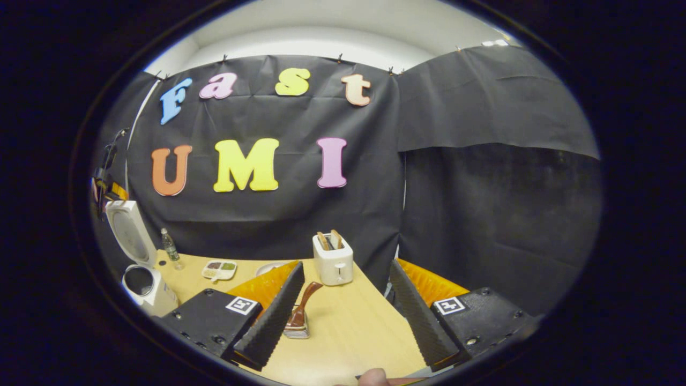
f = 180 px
How far does the spot at pixel <345, 303> sit from the toaster seen at <333, 258>?
A. 18.4 centimeters
B. 29.8 centimeters
C. 11.3 centimeters
=> A. 18.4 centimeters
Estimate the camera's range to the toaster seen at <333, 258>.
A. 36.3 centimeters
B. 78.8 centimeters
C. 24.7 centimeters
D. 53.5 centimeters
=> D. 53.5 centimeters
How far does the camera sit from the spot at pixel <381, 229>?
A. 64.6 centimeters
B. 104.0 centimeters
=> B. 104.0 centimeters
Depth of the spot at pixel <345, 303> from the viewer?
A. 66.9 centimeters
B. 45.5 centimeters
=> B. 45.5 centimeters
is the spot at pixel <397, 122> more distant from the lens than the spot at pixel <343, 291>
A. Yes
B. No
=> A. Yes
Between the spot at pixel <353, 241> and the spot at pixel <235, 232>, which is nearer the lens?
A. the spot at pixel <235, 232>
B. the spot at pixel <353, 241>
=> A. the spot at pixel <235, 232>
camera to the spot at pixel <412, 105> distance pls
A. 90.6 centimeters
B. 170.8 centimeters
=> A. 90.6 centimeters
